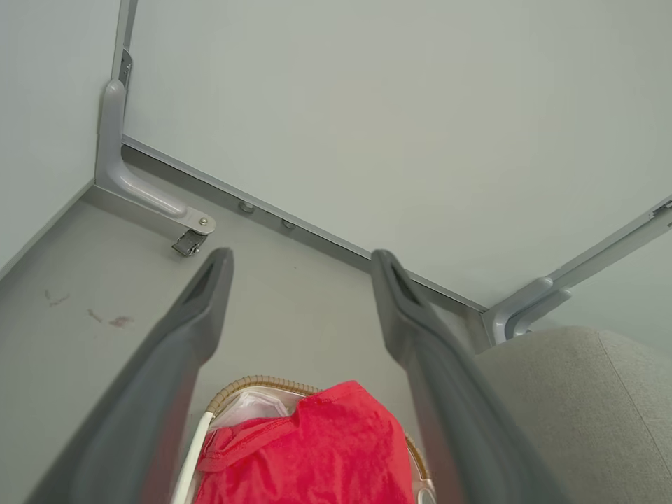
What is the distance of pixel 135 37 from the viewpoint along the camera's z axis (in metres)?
0.474

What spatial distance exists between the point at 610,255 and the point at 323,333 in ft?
2.083

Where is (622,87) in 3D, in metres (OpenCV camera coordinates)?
(0.427, -0.246, 0.533)

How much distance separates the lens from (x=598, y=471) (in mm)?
437

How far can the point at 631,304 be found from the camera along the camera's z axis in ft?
2.900

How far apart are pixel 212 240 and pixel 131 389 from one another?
0.639 m

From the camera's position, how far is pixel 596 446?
1.488 feet

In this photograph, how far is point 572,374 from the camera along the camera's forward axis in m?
0.521

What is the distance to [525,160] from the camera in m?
0.625

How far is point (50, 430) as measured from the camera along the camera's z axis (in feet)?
1.188

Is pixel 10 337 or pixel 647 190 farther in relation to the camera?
pixel 647 190

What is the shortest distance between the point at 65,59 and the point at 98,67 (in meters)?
0.075

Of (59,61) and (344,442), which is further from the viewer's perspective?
(344,442)

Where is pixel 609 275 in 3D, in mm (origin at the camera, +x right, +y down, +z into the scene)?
(606, 51, 819)

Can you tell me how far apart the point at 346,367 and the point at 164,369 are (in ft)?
2.058

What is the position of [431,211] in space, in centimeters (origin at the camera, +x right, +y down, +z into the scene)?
(18.9, -8.2, 70.4)

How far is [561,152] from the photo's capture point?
61.3 cm

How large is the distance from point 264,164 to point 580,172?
0.563 m

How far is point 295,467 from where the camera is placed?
0.379 meters

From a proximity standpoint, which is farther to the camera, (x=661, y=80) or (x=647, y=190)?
(x=647, y=190)

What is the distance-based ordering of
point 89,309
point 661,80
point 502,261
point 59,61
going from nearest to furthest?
1. point 59,61
2. point 89,309
3. point 661,80
4. point 502,261

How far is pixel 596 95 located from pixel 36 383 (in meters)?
0.882

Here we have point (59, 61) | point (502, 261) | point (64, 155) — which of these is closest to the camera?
point (59, 61)
